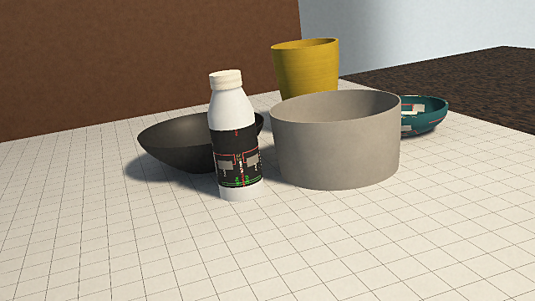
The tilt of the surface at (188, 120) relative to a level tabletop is 64°.
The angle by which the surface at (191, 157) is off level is 52°.
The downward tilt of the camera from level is 18°.
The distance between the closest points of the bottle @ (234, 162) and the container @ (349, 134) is 2.1 cm.
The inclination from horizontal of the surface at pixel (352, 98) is 88°.
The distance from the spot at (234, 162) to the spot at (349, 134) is 11.1 cm.
